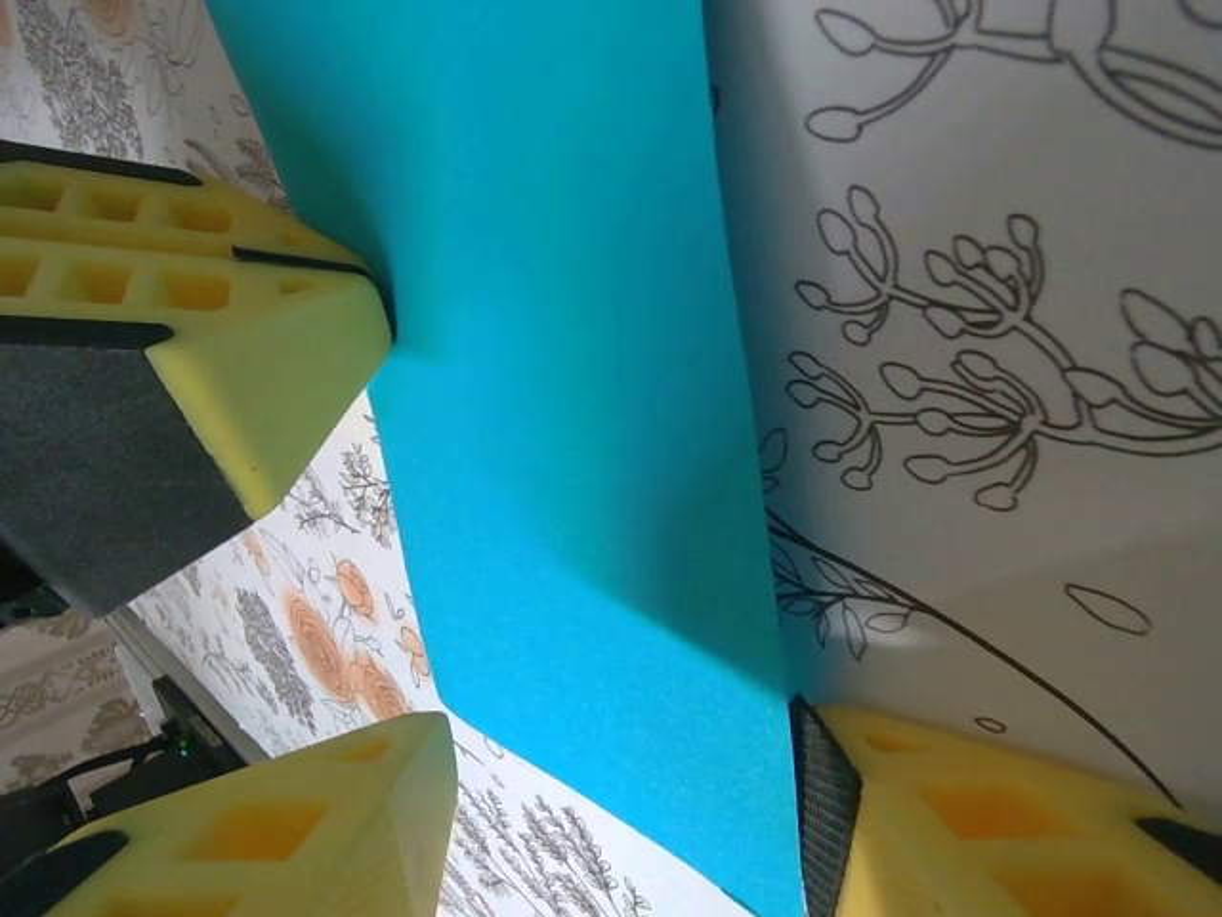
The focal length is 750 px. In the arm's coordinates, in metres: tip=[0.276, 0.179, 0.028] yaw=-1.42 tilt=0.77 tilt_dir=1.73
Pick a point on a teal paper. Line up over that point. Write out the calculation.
Teal paper: pixel (506, 151)
Going straight down, the gripper lands at: (704, 677)
Offset right in the image ≈ -0.034 m
Offset up in the image ≈ 0.067 m
Image right, in the arm's axes = (cos(yaw), sin(yaw)) = (cos(-1.42), sin(-1.42)) = (0.150, -0.989)
Image up, in the arm's axes = (-sin(yaw), cos(yaw)) = (0.989, 0.150)
Move = offset right × image right + offset up × image up = -0.034 × (0.150, -0.989) + 0.067 × (0.989, 0.150) = (0.061, 0.044) m
Goal = tip + move = (0.276, 0.179) + (0.061, 0.044) = (0.337, 0.223) m
Distance to move = √(0.061² + 0.044²) = 0.075 m
Lined up to begin with (within 0.02 m)? 0.075 ≥ 0.02, so no
